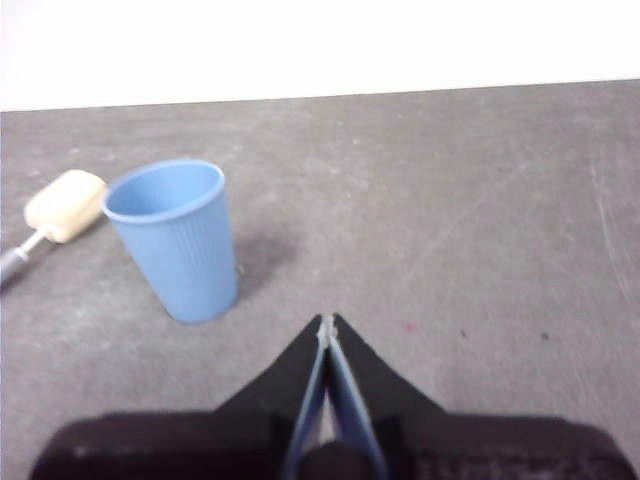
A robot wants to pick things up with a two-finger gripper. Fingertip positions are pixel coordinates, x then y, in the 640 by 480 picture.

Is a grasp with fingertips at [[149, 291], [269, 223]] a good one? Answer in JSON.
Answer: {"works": false, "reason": "slips"}

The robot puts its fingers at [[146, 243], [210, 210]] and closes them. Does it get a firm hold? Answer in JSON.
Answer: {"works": false, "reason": "too_narrow"}

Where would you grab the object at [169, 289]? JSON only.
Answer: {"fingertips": [[109, 246], [240, 204]]}

